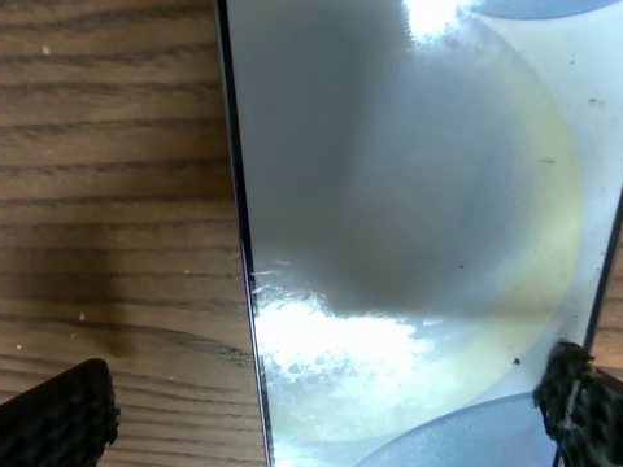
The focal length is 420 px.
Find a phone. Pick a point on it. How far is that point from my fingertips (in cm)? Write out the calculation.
Where the fingertips would meet: pixel (315, 383), depth: about 9.5 cm
Phone: pixel (440, 118), depth: about 8.3 cm
Ahead = object depth - fingertip depth = 8.3 - 9.5 = -1.2 cm
Right of the fingertips: about 2.5 cm
Down from the fingertips: about -5.7 cm
Total distance = sqrt(ahead^2 + right^2 + down^2) = sqrt((-1.2)^2 + 2.5^2 + (-5.7)^2) = 6.3 cm
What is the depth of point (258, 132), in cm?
8.5
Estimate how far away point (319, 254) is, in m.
0.095
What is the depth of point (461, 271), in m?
0.095
